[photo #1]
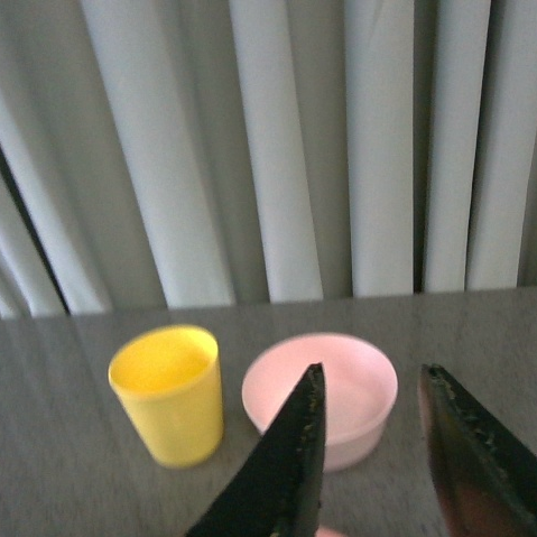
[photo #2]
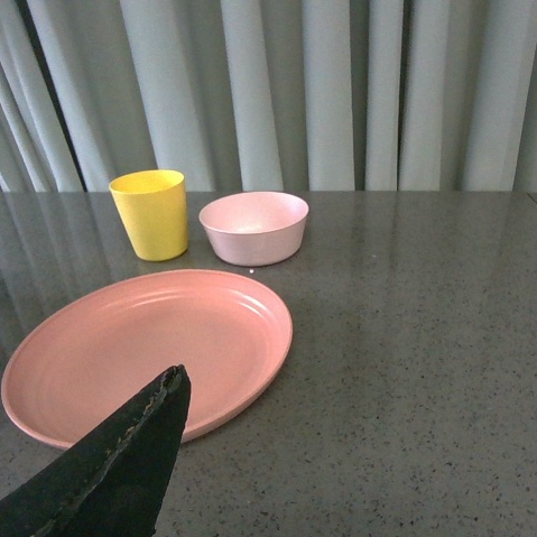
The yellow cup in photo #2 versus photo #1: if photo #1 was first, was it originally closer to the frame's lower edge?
Yes.
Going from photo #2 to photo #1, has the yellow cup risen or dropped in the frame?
Dropped.
